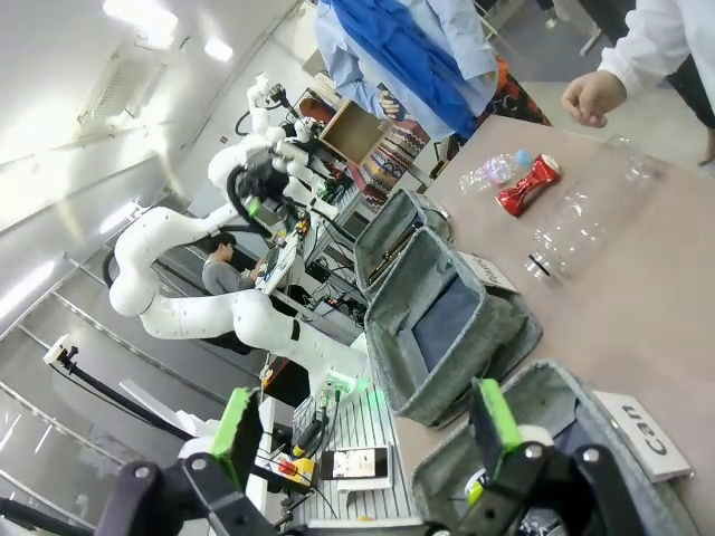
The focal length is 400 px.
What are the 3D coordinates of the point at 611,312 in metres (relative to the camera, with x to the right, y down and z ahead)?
(0.302, 0.043, 0.417)

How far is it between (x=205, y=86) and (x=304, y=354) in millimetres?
4150

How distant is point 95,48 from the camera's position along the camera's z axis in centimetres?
172.4

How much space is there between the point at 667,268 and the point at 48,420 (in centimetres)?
382.1

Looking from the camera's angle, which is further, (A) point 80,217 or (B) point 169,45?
(A) point 80,217

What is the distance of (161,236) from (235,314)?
0.277 meters

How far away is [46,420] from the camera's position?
2494mm

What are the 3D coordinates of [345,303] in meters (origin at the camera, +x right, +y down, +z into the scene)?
(-0.082, 0.180, 2.705)

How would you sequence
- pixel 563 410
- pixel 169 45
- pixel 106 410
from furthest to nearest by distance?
pixel 106 410
pixel 169 45
pixel 563 410

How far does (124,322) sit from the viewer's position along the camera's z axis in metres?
3.696

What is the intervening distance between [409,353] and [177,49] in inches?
133.45

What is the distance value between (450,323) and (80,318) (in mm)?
3863

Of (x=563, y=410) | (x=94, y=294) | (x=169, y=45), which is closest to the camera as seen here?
(x=563, y=410)

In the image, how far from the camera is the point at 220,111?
197.96 inches

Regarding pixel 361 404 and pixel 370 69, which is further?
pixel 370 69

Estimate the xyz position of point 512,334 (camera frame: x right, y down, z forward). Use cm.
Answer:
(19.9, 7.5, 49.4)

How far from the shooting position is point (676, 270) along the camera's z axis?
0.358 metres

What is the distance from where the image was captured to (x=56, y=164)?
83.34 inches

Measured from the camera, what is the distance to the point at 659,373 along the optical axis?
0.321m

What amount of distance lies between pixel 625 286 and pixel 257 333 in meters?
0.840

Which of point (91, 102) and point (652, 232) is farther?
point (91, 102)

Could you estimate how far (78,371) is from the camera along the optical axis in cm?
62.7

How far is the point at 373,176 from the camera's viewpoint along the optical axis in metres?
2.251
